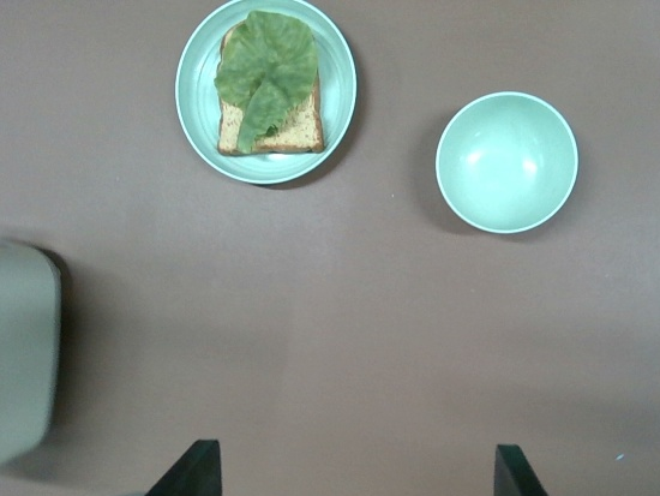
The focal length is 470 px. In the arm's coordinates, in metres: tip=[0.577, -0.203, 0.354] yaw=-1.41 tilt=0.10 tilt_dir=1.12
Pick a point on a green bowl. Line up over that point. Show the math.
Green bowl: at (508, 155)
Where the gripper would land: (405, 338)
Gap right in the image ≈ 0.112 m
Gap up in the image ≈ 0.197 m
Image right, in the arm's axes = (cos(yaw), sin(yaw)) = (cos(-1.41), sin(-1.41)) = (0.160, -0.987)
Image up, in the arm's axes = (-sin(yaw), cos(yaw)) = (0.987, 0.160)
Move = gap right × image right + gap up × image up = 0.112 × (0.160, -0.987) + 0.197 × (0.987, 0.160) = (0.212, -0.079) m
Target = tip + move = (0.577, -0.203) + (0.212, -0.079) = (0.789, -0.282) m
Length of the move = √(0.212² + (-0.079)²) = 0.226 m
Lined up before moving (within 0.02 m)? 0.226 ≥ 0.02, so no
